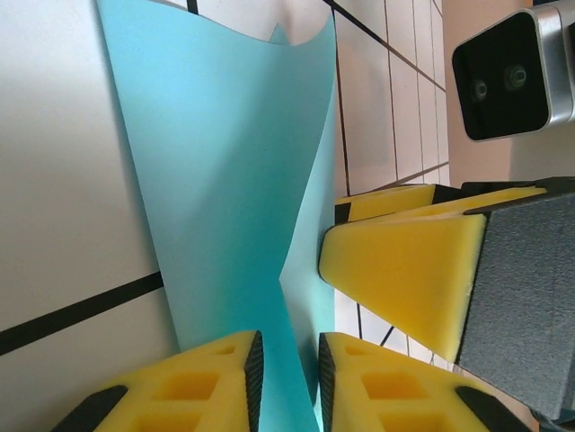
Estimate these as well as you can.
**Question:** Where does the paper at (x=226, y=108) sit relative to the end effector, in its frame, along all three axes (cm)?
**Answer:** left by 2.0 cm, up by 5.4 cm and forward by 4.3 cm

